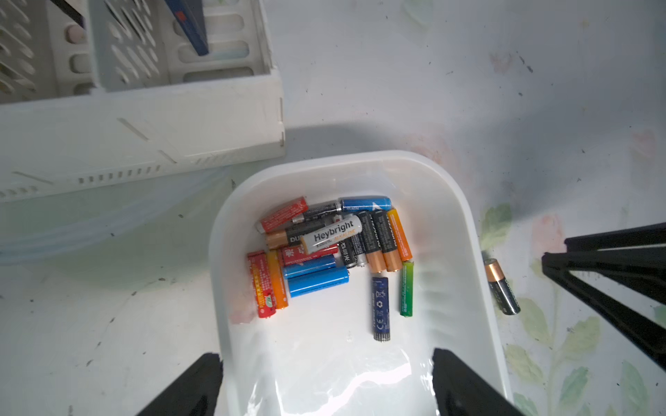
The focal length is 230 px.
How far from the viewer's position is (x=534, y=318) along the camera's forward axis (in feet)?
0.74

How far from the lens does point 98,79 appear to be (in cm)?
10.5

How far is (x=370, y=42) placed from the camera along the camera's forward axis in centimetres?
22.5

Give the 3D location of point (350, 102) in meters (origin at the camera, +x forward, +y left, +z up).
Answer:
(0.216, -0.022, 0.102)

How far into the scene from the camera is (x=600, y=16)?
10.79 inches

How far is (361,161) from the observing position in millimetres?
145

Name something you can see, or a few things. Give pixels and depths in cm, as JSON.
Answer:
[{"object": "dark blue battery", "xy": [380, 308], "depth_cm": 19.1}, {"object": "green battery", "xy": [406, 287], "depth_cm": 19.7}, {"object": "white battery", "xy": [331, 232], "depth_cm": 17.8}]

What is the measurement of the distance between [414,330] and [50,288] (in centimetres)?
28.4

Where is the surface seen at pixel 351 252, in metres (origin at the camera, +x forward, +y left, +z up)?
(0.194, -0.021, -0.026)

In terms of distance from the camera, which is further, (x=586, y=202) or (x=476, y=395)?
(x=586, y=202)

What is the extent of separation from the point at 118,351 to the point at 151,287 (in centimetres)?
4.7

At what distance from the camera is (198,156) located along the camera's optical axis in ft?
0.56

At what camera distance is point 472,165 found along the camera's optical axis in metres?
0.23

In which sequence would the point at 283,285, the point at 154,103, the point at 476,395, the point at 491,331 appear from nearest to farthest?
the point at 476,395 < the point at 154,103 < the point at 491,331 < the point at 283,285

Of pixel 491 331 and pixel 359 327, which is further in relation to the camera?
pixel 359 327

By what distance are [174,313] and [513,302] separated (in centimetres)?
28.5

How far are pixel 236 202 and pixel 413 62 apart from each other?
21.7cm

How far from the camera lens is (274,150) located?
190 mm
